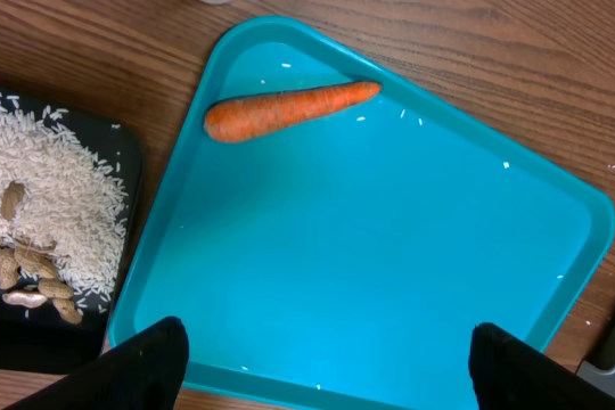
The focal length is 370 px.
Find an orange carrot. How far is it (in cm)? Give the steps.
Location: (242, 119)
Endpoints: (205, 125), (359, 103)
Span in the image = √((359 − 205)² + (125 − 103)²) = 156 px
True span ≈ 11.0 cm
Distance from the camera = focal length × true span / span in the image = 370 × 11.0 / 156 = 26.1 cm
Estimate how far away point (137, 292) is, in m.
0.286
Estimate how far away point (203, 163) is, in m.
0.273
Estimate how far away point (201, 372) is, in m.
0.320
